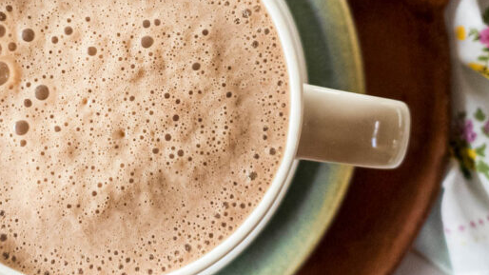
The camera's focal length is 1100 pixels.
In this image, the depth of the terracotta tray at 384,10 is roughly 31.8 cm.
Straight-line distance, the cream ceramic mug at 307,102 to the terracotta tray at 384,10: 5.7 cm.
